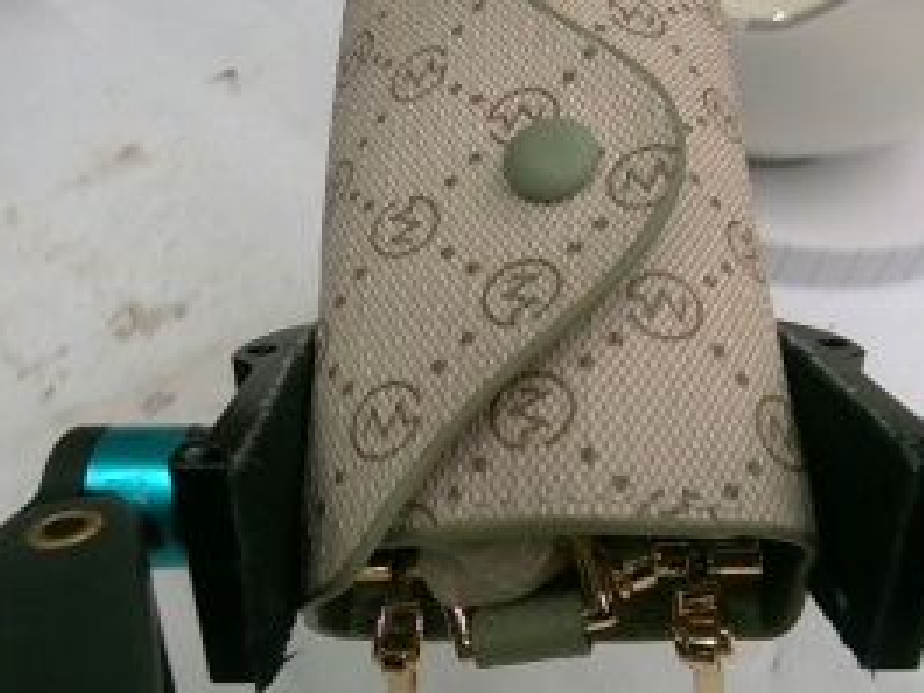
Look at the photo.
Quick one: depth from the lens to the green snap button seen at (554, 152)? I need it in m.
around 0.09 m
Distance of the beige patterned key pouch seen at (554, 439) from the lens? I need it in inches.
around 3 in
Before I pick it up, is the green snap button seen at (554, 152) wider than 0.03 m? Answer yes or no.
no
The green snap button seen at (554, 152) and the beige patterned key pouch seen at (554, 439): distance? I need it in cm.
around 4 cm
